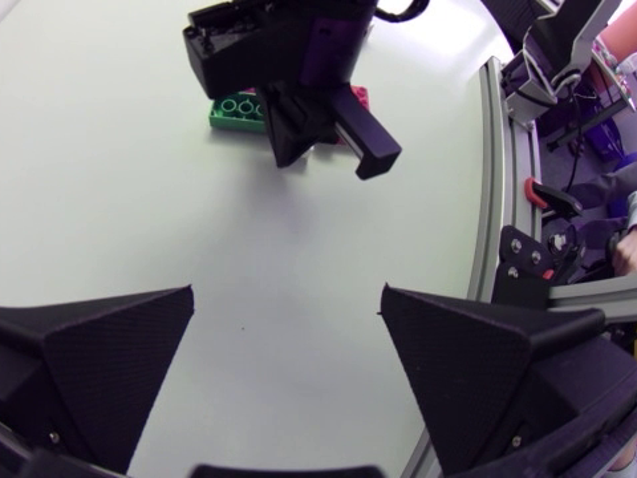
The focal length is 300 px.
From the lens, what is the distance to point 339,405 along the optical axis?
24.2 centimetres

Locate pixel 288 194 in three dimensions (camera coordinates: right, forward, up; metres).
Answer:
(-0.026, 0.263, 0.039)

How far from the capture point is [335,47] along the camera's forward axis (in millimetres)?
133

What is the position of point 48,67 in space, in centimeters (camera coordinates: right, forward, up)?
(-34.2, 21.9, 21.7)

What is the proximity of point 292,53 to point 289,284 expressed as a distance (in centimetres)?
17.8

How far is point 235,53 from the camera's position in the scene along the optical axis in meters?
0.12

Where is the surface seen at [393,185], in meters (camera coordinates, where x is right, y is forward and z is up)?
(0.075, 0.290, 0.052)

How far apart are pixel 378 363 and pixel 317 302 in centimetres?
8.3

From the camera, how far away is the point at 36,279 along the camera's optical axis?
19.2cm

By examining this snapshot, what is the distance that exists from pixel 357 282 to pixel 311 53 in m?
0.19

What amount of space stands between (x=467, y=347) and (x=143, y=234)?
0.25m

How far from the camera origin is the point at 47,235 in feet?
0.66

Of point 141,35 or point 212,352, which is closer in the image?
point 212,352

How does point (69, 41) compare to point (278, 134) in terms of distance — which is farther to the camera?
point (69, 41)

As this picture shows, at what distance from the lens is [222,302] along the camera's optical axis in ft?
0.77

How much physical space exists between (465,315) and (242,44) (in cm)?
13.4

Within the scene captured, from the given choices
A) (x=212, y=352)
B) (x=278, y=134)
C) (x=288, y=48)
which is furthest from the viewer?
(x=212, y=352)

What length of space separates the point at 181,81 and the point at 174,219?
0.15 metres

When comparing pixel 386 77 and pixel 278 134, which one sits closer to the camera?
pixel 278 134

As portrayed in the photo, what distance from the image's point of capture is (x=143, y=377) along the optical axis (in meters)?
0.07

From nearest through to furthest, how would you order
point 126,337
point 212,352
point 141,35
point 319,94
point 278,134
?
point 126,337
point 319,94
point 278,134
point 212,352
point 141,35

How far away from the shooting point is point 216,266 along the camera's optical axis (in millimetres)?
239

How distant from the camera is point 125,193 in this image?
0.23 metres
